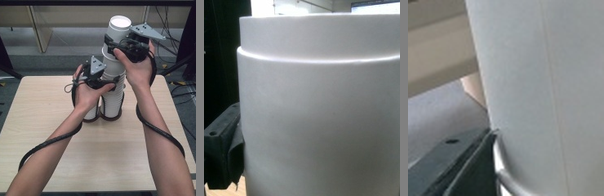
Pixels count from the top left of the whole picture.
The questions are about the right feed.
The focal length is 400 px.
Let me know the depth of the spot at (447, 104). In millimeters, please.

It's 2152 mm away.

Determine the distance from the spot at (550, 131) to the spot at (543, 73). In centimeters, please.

Approximately 1.1 cm.

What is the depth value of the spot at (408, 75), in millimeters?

The depth is 1494 mm.

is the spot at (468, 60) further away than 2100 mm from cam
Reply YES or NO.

NO

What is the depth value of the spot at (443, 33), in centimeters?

149.5 cm.

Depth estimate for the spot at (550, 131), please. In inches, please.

About 2.7 in.

